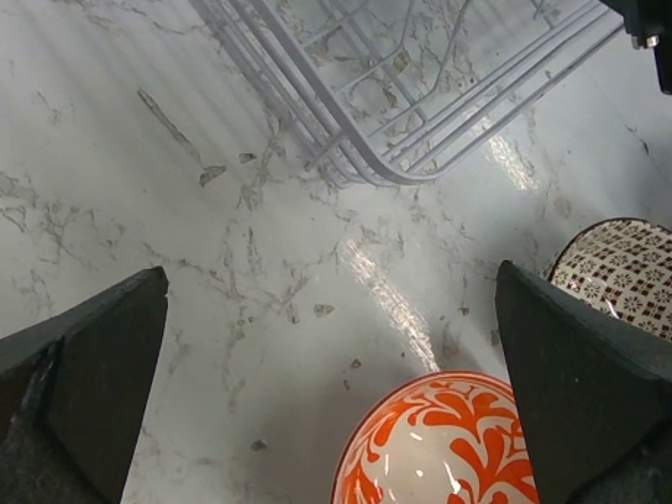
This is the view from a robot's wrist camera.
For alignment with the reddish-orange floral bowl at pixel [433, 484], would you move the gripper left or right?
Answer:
Hmm, right.
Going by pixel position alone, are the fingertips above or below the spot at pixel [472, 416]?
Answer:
In the image, the fingertips are above the spot at pixel [472, 416].
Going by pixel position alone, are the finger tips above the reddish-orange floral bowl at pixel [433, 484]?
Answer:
Yes.
